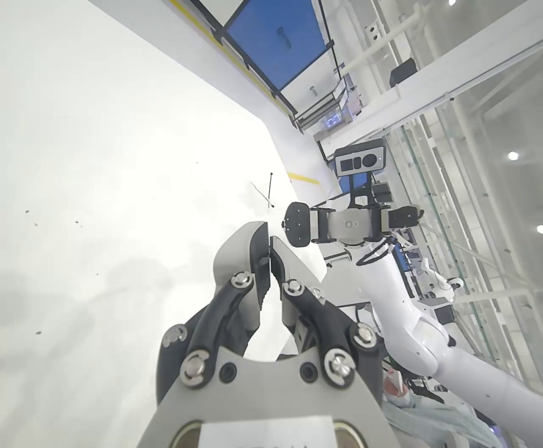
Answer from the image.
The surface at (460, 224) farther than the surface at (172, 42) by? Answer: 2.09 m
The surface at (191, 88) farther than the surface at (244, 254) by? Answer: 0.29 m
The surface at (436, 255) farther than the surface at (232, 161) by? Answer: 3.53 m
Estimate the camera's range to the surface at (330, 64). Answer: 2.81 m
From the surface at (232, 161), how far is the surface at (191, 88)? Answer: 0.16 m
